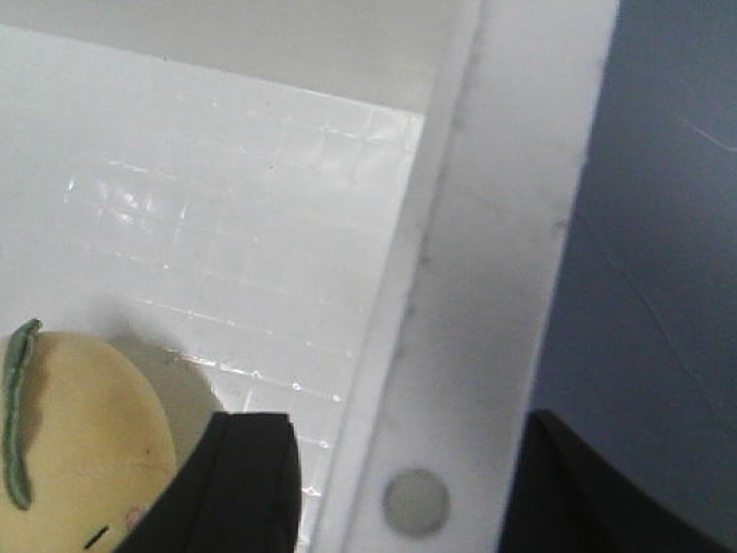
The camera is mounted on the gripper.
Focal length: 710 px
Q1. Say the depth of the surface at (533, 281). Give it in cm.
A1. ~8.3 cm

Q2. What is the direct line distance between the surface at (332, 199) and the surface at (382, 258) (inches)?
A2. ~1.3 in

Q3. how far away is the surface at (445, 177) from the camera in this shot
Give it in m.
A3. ~0.085 m

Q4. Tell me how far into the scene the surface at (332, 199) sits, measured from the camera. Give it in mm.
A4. ~306 mm

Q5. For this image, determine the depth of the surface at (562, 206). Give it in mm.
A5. ~84 mm

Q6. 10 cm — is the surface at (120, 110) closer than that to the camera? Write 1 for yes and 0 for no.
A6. 0

